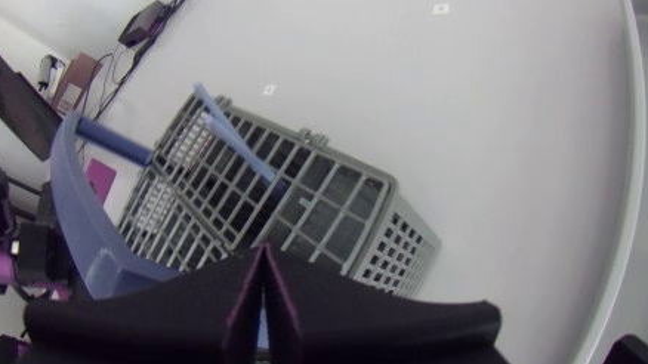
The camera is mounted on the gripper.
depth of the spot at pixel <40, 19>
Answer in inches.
roughly 50.9 in
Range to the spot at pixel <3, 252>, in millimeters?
roughly 197 mm
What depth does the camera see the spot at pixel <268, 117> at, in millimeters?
roughly 395 mm
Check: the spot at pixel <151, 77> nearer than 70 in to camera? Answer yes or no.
yes
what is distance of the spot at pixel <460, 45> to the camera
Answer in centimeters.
roughly 28.5 cm
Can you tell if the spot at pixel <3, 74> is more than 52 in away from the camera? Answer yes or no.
no
